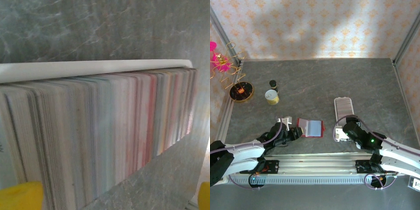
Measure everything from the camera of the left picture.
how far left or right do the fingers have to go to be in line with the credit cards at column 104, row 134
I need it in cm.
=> Left: 1.1 centimetres
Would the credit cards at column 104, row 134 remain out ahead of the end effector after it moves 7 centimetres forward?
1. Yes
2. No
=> 2.
